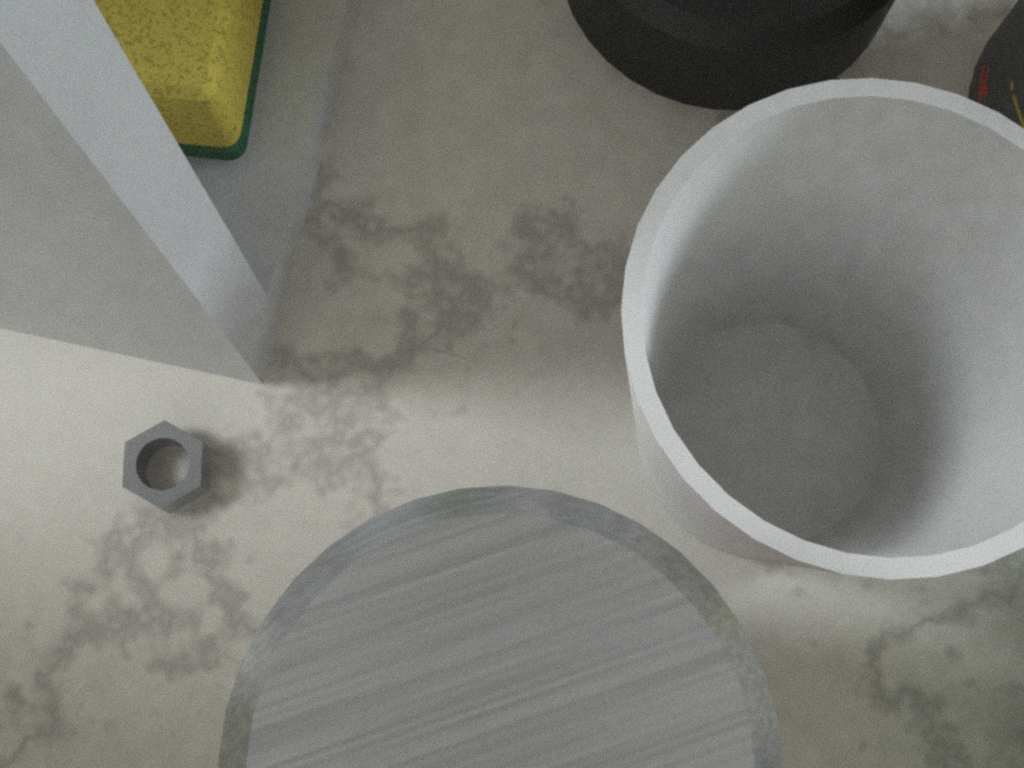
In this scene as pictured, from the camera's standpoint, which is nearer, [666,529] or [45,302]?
[45,302]

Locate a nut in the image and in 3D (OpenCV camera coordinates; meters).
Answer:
(144, 452), at (-0.077, 0.014, 0.278)

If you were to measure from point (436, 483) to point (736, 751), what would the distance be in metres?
0.138

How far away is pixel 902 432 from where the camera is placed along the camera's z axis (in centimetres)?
27.0

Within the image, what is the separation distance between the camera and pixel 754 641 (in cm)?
27.5

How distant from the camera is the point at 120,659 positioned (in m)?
0.273

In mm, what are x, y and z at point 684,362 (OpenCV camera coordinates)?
(37, -5, 284)

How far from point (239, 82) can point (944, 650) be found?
18.5 cm

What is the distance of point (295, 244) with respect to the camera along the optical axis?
0.291m

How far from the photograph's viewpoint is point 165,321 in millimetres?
247

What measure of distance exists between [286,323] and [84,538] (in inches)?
2.44

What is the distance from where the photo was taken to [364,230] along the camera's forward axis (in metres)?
0.295

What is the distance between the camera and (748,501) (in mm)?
278

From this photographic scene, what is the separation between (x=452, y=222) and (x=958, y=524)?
13.2 centimetres

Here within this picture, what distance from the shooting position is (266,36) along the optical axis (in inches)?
11.38

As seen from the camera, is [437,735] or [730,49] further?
[730,49]

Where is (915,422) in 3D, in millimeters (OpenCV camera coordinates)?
(80, 8, 264)

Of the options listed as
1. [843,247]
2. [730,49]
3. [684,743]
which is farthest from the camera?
[730,49]
